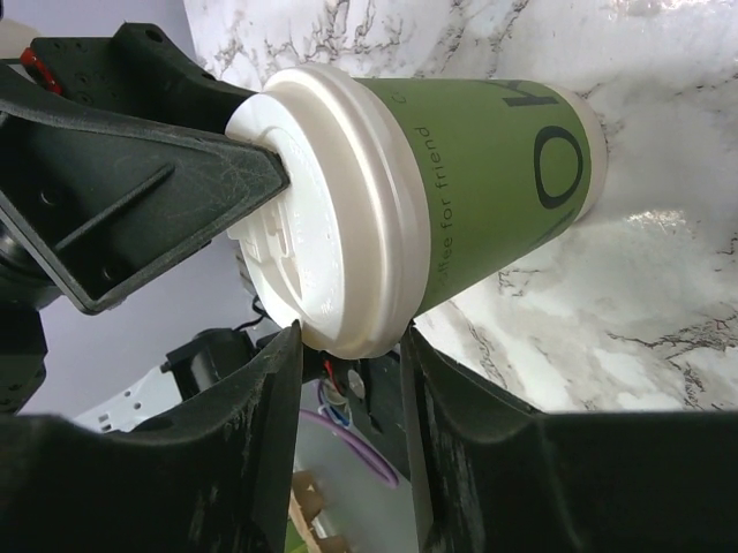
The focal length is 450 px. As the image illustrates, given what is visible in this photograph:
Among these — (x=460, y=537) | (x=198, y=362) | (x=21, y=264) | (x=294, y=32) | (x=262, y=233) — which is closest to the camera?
(x=460, y=537)

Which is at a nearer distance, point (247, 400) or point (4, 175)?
point (247, 400)

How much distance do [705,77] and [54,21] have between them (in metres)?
0.652

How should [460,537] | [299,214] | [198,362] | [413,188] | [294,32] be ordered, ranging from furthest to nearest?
[198,362]
[294,32]
[299,214]
[413,188]
[460,537]

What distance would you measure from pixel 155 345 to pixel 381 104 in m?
0.685

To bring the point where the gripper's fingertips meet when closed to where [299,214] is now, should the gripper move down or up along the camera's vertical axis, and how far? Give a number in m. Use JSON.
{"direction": "up", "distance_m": 0.038}

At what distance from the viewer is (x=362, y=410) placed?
0.452 metres

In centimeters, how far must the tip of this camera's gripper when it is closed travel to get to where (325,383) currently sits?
38.4

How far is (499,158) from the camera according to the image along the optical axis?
127 mm

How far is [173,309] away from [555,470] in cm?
72.8

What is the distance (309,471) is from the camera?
29.38 inches

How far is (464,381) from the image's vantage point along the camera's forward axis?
0.097 meters

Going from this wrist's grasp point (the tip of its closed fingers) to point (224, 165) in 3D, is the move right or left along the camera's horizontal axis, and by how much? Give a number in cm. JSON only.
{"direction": "left", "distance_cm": 3.7}

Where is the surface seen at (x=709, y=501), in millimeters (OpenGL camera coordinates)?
(23, -15, -30)

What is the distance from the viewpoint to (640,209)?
16.4cm

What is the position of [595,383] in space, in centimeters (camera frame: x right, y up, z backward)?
(10.2, -4.7, -20.5)

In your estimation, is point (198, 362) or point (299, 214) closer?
point (299, 214)

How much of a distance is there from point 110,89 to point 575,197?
7.56 inches

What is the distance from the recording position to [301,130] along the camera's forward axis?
0.108 m

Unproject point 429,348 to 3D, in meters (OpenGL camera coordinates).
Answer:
(0.015, -0.019, -0.122)

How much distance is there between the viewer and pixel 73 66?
18.0 centimetres

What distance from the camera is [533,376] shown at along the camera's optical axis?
0.237 m

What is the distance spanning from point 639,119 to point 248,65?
390mm

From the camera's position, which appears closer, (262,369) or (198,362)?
(262,369)

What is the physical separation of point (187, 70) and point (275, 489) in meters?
0.184

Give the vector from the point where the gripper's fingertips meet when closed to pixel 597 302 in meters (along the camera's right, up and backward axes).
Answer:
(0.102, 0.010, -0.042)

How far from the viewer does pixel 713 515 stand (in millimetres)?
30
